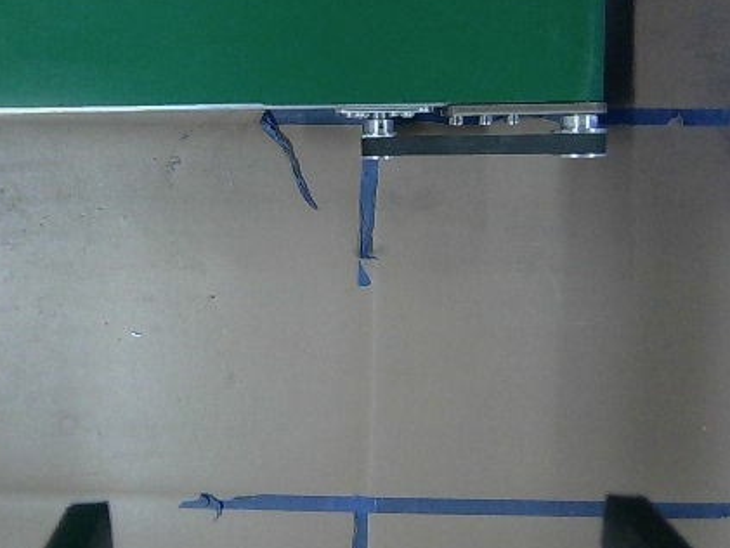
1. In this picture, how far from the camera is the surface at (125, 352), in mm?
490 mm, roughly.
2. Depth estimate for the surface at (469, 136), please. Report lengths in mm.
About 418 mm.
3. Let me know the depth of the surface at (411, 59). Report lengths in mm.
Around 401 mm.
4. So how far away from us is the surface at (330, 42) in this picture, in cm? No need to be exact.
Maybe 40 cm.
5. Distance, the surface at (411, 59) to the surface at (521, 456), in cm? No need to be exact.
Just about 26 cm.
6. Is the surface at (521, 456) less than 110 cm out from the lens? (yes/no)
yes
